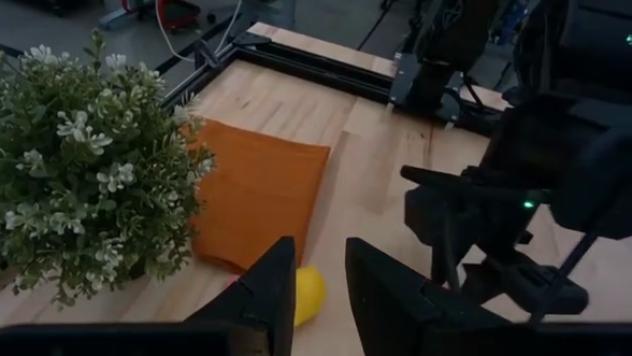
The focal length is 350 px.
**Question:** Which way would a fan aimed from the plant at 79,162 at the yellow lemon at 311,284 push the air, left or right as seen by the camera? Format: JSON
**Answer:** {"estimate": "right"}

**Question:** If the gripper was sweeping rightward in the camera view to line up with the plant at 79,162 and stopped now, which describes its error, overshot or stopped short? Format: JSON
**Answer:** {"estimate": "overshot"}

